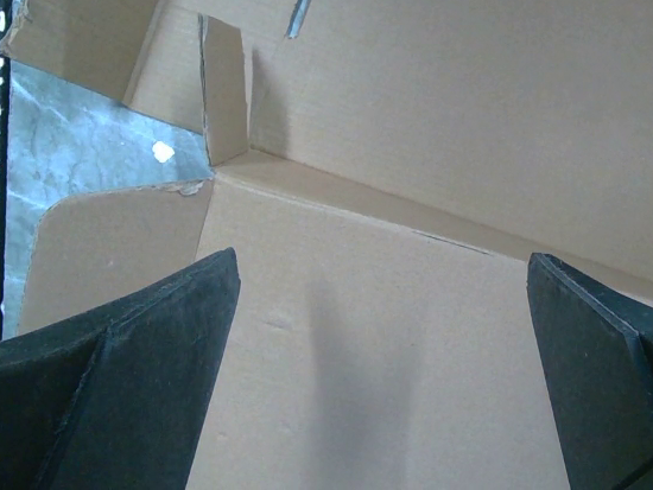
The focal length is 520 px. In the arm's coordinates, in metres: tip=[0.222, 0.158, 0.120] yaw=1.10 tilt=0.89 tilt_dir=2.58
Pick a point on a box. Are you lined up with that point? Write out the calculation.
Box: pixel (576, 89)
Where the gripper would land, going straight down: (373, 252)
Gap right in the image ≈ 0.109 m
Gap up in the image ≈ 0.080 m
Image right, in the arm's axes = (cos(yaw), sin(yaw)) = (cos(1.10), sin(1.10)) = (0.454, 0.891)
Image up, in the arm's axes = (-sin(yaw), cos(yaw)) = (-0.891, 0.454)
Move = gap right × image right + gap up × image up = 0.109 × (0.454, 0.891) + 0.080 × (-0.891, 0.454) = (-0.022, 0.133) m
Target = tip + move = (0.222, 0.158) + (-0.022, 0.133) = (0.200, 0.291) m
Length of the move = √((-0.022)² + 0.133²) = 0.135 m
Lined up (within 0.02 m)? 0.135 ≥ 0.02, so no
